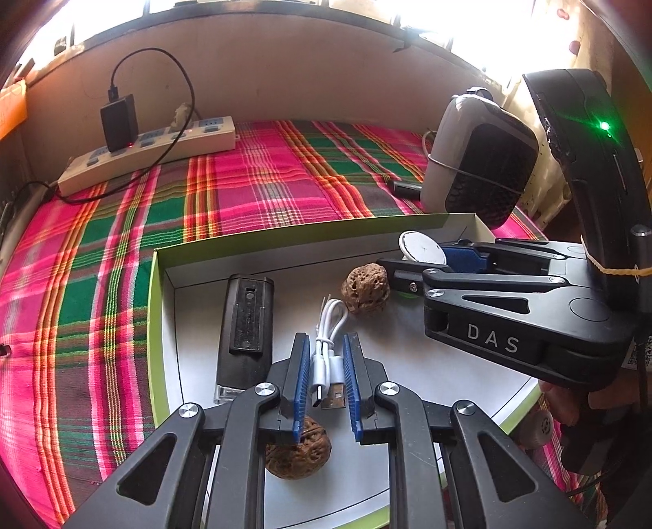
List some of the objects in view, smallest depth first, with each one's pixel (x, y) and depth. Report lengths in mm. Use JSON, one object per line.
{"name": "brown walnut", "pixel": [302, 460], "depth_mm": 75}
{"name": "black plastic device", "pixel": [245, 357], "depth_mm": 98}
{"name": "white USB cable", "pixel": [327, 378], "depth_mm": 108}
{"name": "green white box tray", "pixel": [306, 263], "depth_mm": 159}
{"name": "black plastic device", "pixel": [412, 191], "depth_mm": 244}

